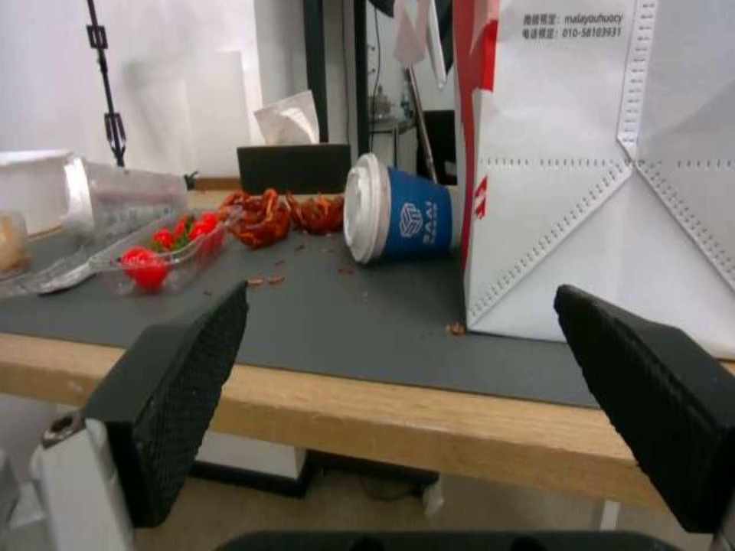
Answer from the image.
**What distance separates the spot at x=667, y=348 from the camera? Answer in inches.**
The camera sees the spot at x=667, y=348 at a depth of 3.3 inches.

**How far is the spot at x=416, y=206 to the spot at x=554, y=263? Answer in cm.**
The real-world distance between the spot at x=416, y=206 and the spot at x=554, y=263 is approximately 17.4 centimeters.

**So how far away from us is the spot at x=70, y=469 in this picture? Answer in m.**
The spot at x=70, y=469 is at a depth of 0.064 meters.

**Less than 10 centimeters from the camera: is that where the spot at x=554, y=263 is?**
No

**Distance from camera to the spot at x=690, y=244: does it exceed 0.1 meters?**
Yes

